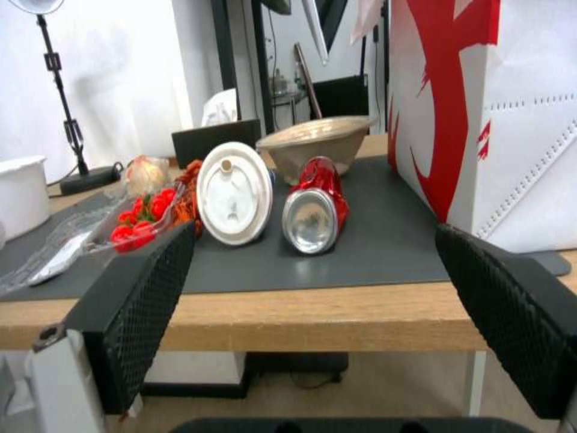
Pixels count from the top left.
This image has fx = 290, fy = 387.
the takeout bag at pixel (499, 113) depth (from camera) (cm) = 21.4
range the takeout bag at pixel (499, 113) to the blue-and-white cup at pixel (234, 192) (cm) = 25.0
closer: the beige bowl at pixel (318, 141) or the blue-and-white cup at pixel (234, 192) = blue-and-white cup
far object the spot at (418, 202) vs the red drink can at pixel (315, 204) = spot at (418, 202)
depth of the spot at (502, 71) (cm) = 20.7
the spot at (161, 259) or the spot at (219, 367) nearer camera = spot at (161, 259)
